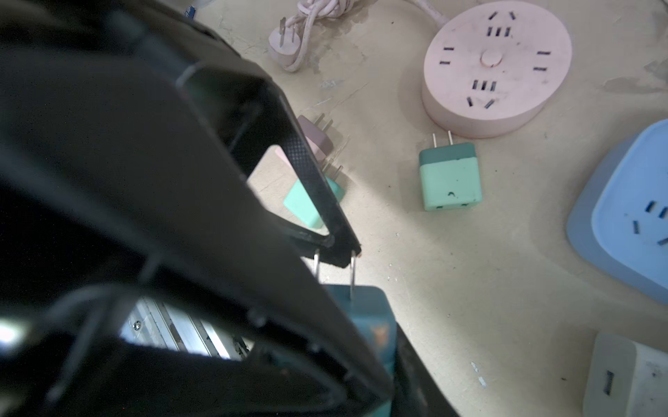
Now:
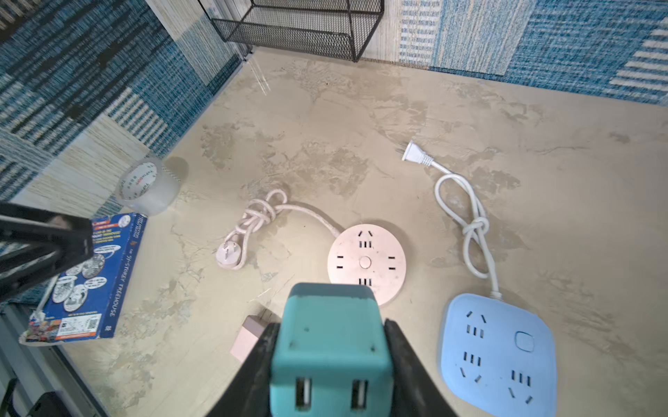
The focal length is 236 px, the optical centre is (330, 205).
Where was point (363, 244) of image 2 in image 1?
[495, 31]
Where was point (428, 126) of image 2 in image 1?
out of view
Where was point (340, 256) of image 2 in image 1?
[449, 48]
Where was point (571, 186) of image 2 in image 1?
out of view
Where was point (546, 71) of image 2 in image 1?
out of view
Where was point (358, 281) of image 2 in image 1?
[472, 84]
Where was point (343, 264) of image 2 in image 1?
[451, 59]
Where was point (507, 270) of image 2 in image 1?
out of view
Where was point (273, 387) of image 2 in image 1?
moved
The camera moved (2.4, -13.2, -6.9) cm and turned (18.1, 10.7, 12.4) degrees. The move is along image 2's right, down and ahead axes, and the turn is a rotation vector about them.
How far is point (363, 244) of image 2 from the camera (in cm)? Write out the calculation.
Match in image 1: (495, 31)
Lens distortion: small, but non-square pixels can throw off triangulation
Estimated depth: about 31.1 cm
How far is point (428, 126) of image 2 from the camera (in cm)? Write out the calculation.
Match in image 1: out of view, so can't triangulate
Estimated depth: about 40.4 cm
